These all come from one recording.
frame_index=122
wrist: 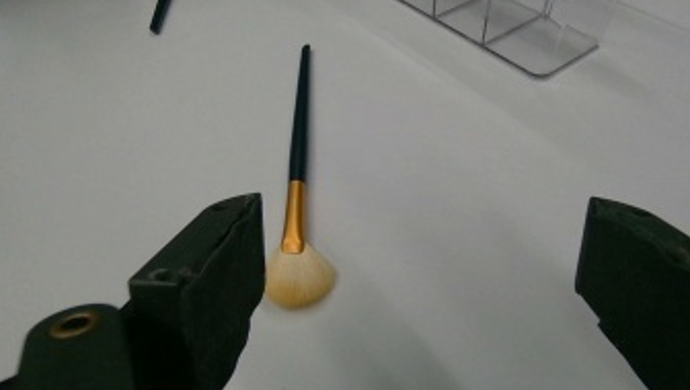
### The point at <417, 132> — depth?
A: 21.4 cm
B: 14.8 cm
A

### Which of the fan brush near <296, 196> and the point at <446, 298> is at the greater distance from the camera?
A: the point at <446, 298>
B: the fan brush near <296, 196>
B

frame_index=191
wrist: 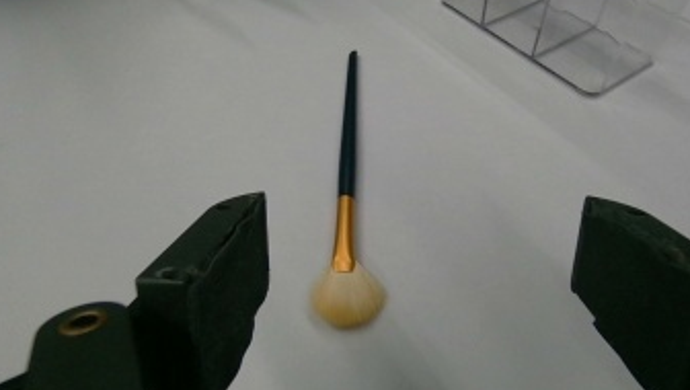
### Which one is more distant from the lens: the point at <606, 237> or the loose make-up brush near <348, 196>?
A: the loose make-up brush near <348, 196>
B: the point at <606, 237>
A

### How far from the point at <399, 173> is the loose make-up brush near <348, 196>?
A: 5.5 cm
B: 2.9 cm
B

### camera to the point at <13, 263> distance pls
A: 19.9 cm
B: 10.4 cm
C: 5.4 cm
A

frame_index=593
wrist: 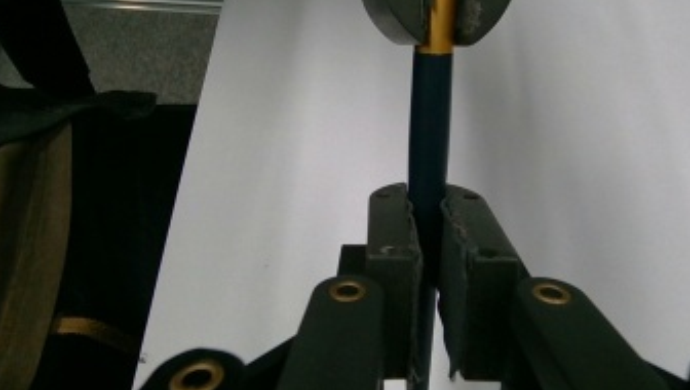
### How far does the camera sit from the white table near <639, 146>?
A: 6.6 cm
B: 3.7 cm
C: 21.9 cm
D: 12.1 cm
C

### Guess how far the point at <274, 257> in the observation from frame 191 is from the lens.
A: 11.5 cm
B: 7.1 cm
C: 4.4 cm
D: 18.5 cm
D

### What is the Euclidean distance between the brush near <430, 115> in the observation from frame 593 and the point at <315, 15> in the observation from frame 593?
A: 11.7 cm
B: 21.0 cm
B

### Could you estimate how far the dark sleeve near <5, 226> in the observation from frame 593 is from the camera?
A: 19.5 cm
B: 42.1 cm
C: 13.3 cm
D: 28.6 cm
D

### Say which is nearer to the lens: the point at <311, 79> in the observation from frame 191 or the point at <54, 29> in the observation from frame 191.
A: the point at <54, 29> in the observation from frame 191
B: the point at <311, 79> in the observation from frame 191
B

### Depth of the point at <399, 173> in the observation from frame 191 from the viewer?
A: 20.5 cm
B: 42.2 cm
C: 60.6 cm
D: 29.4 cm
A

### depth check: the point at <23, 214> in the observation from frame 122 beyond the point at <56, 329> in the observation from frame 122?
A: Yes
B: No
A

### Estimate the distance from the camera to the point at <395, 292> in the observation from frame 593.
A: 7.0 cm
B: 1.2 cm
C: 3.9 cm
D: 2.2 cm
A

